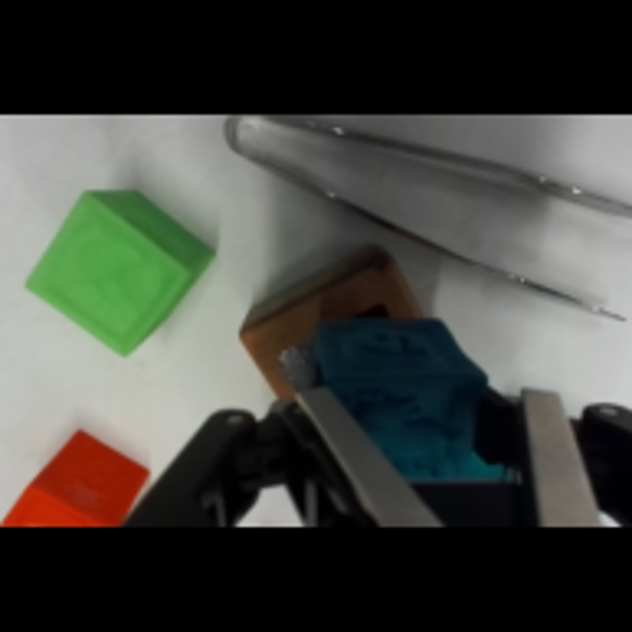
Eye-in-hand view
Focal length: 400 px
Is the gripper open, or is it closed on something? closed on something
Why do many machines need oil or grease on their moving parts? It reduces friction, so the parts wear less and stay cooler.
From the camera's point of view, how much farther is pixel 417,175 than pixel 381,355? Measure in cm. 7 centimeters
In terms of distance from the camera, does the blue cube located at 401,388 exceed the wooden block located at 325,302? nope
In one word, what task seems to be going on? stacking
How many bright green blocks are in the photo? one
